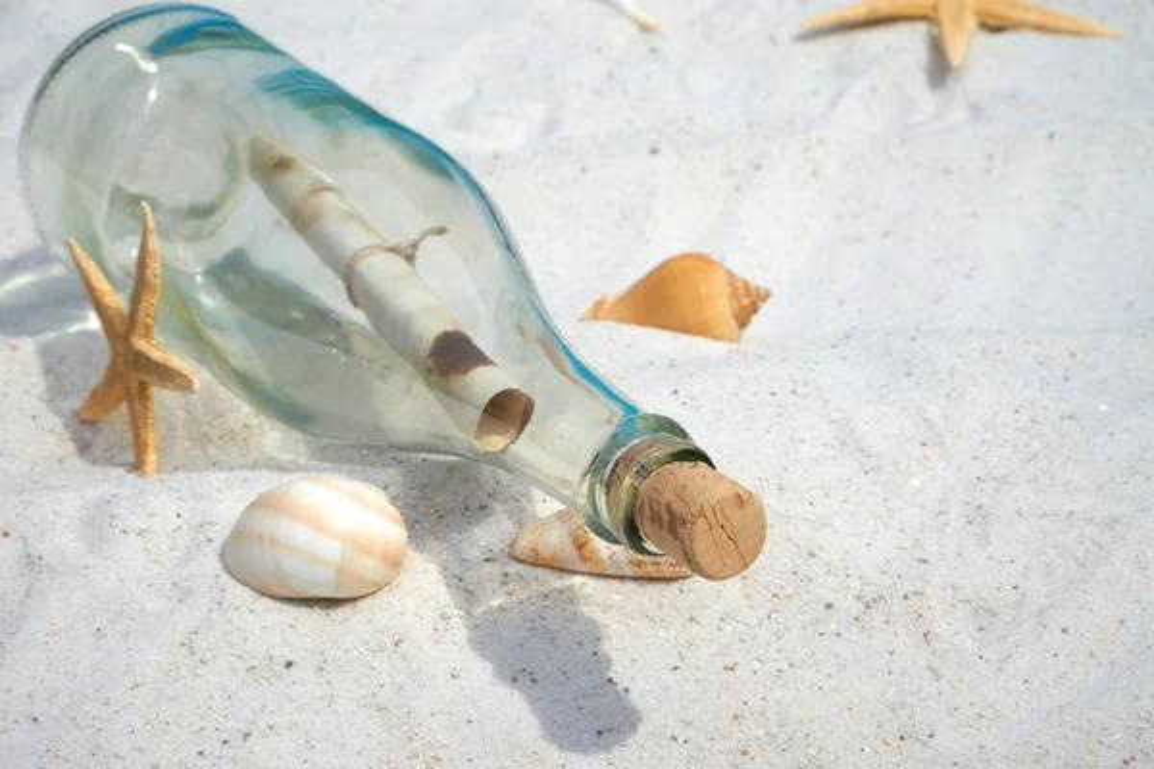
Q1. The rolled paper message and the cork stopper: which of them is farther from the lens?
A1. The rolled paper message

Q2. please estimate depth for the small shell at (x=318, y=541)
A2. 0.389 m

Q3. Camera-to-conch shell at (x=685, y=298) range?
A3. 0.502 m

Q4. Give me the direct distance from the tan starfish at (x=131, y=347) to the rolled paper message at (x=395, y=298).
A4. 0.077 m

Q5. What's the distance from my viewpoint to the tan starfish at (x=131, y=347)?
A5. 0.439 m

